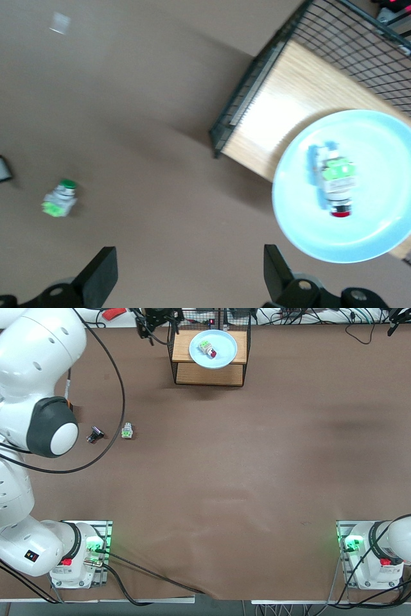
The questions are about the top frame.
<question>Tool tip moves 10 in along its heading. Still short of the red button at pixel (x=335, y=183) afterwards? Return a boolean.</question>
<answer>false</answer>
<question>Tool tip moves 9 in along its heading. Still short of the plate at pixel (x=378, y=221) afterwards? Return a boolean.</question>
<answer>false</answer>
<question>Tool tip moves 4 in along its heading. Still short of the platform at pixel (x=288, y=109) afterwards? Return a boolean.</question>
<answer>true</answer>
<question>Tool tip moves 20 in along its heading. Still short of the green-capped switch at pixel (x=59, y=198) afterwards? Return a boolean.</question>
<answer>false</answer>
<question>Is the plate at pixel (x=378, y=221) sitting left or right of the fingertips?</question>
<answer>It's right for the plate at pixel (x=378, y=221).</answer>
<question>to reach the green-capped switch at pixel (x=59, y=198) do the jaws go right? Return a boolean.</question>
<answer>false</answer>
